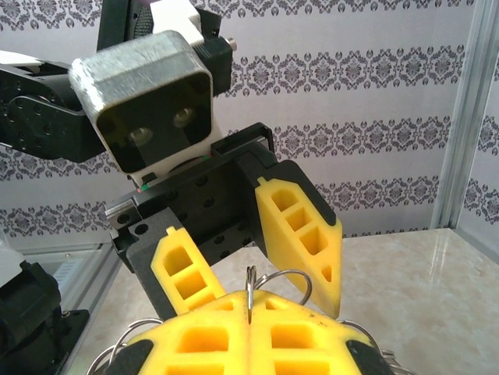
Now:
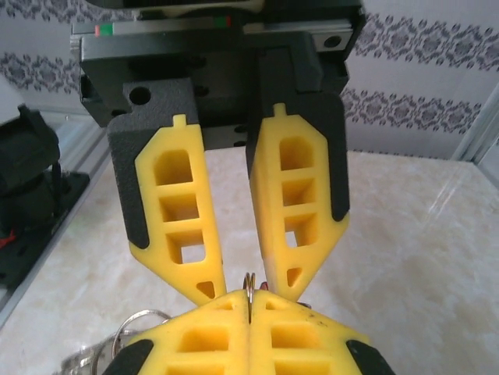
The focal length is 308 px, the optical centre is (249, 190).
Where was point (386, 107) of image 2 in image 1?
[355, 193]
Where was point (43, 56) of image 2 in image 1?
[45, 206]
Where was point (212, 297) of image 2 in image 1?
moved
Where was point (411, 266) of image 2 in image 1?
[412, 349]
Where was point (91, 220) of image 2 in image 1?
[91, 359]
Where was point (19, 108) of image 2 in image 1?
[21, 265]
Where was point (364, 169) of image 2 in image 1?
[349, 254]
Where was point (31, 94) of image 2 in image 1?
[35, 238]
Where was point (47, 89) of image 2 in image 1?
[48, 232]
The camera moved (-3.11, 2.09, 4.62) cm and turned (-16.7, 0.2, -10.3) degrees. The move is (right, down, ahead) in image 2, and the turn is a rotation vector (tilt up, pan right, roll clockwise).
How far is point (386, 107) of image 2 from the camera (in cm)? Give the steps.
Match in image 1: (355, 193)
Lens distortion: small
Corrected for the turn = (355, 193) rotated by (16.7, -0.2, 10.3) degrees = (363, 121)
Parallax in x = 363 - 386 = -23 px
Pixels from centre = 363 - 249 = 114 px
Depth = (focal length * move right - pixels from centre * move ahead) / parallax = (308 * (-3.11) - 114 * 4.62) / (-23) = (-957.88 - 526.68) / (-23) = -1484.56 / (-23) = 64.5 cm
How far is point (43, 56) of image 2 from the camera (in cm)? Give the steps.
Match in image 1: (45, 206)
Lens distortion: small
Corrected for the turn = (45, 206) rotated by (16.7, -0.2, 10.3) degrees = (43, 76)
Parallax in y = 76 - 56 = 20 px
Pixels from centre = 76 - 190 = -114 px
Depth = (focal length * move down - pixels from centre * move ahead) / parallax = (308 * 2.09 - (-114) * 4.62) / 20 = (643.72 - (-526.68)) / 20 = 1170.4 / 20 = 58.5 cm
